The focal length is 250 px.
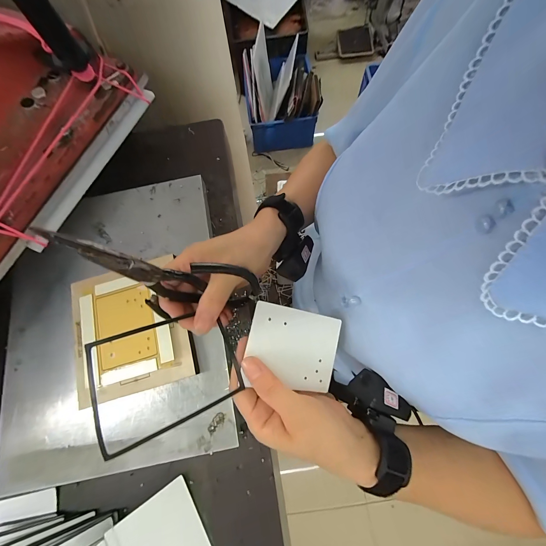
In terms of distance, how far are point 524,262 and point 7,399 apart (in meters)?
0.581

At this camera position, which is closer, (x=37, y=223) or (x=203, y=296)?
(x=203, y=296)

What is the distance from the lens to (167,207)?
0.432 meters

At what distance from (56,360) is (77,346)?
0.058m

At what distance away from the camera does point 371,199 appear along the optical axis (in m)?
0.224

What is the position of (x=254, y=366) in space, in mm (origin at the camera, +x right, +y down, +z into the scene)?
(-16, 81, 220)

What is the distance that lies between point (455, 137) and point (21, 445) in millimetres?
580

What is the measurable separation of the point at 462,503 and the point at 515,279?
223 millimetres

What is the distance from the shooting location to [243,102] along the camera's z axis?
6.578ft

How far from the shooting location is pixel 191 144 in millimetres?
498

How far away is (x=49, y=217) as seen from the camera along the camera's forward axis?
0.356 metres

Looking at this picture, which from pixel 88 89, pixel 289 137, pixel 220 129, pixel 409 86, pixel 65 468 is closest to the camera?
pixel 409 86

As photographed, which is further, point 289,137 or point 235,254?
point 289,137

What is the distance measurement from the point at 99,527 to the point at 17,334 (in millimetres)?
290

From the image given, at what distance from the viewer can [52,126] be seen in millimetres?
356

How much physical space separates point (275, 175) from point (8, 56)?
1.327 m

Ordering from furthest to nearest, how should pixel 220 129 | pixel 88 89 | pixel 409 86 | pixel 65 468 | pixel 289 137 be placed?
pixel 289 137 → pixel 220 129 → pixel 88 89 → pixel 65 468 → pixel 409 86

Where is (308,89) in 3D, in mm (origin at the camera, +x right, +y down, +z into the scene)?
(231, -1201, 1663)

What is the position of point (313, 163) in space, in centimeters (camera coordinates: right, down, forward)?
(5.6, -15.1, 34.9)

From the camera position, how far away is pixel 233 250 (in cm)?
24.4

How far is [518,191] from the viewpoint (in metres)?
0.146

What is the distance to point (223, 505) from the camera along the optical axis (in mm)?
334

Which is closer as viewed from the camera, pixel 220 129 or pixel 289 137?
pixel 220 129
